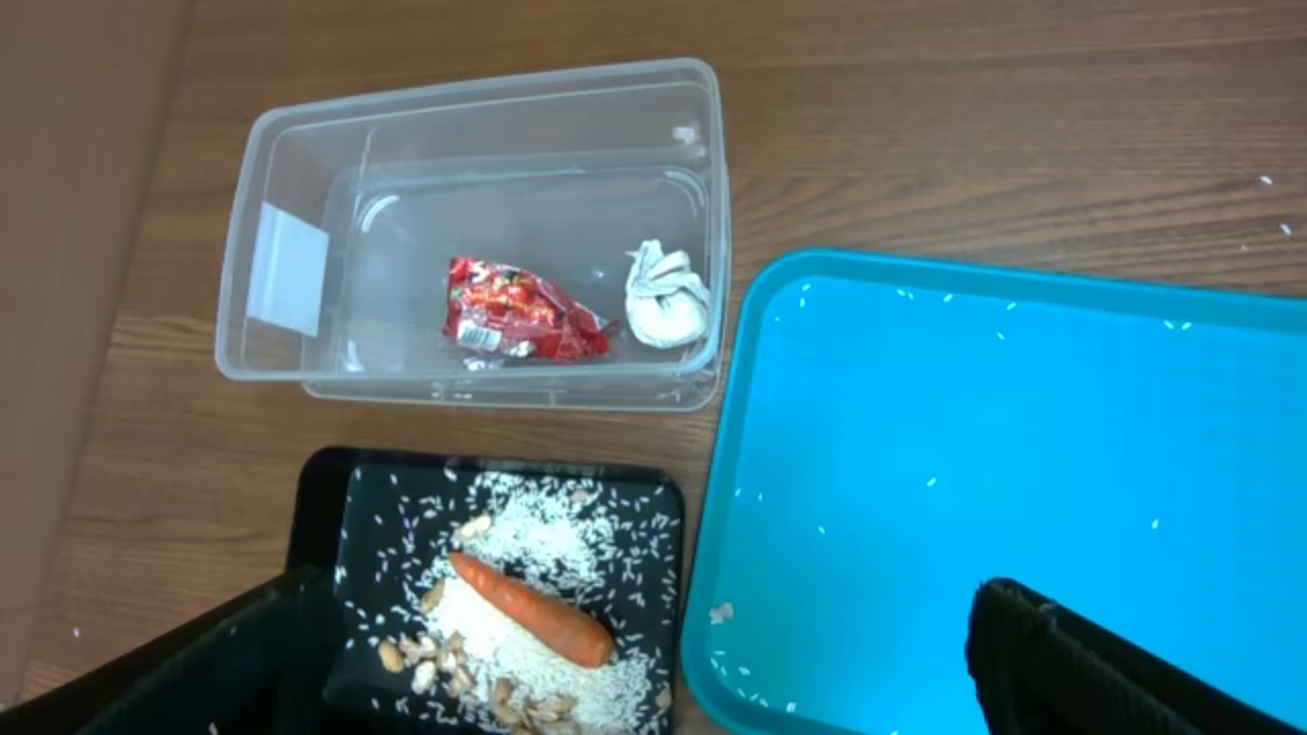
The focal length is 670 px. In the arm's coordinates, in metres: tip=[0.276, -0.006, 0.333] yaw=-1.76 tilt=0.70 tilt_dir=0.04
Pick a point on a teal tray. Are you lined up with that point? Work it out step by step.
Teal tray: at (1032, 427)
Going straight down, the gripper lands at: (753, 537)
Offset right in the image ≈ 0.170 m
Offset up in the image ≈ 0.065 m
Image right, in the arm's axes = (cos(yaw), sin(yaw)) = (cos(-1.76), sin(-1.76)) = (-0.188, -0.982)
Image up, in the arm's axes = (-sin(yaw), cos(yaw)) = (0.982, -0.188)
Move = offset right × image right + offset up × image up = 0.170 × (-0.188, -0.982) + 0.065 × (0.982, -0.188) = (0.032, -0.179) m
Goal = tip + move = (0.276, -0.006) + (0.032, -0.179) = (0.308, -0.185) m
Length of the move = √(0.032² + (-0.179)²) = 0.182 m
Lined up (within 0.02 m)? 0.182 ≥ 0.02, so no
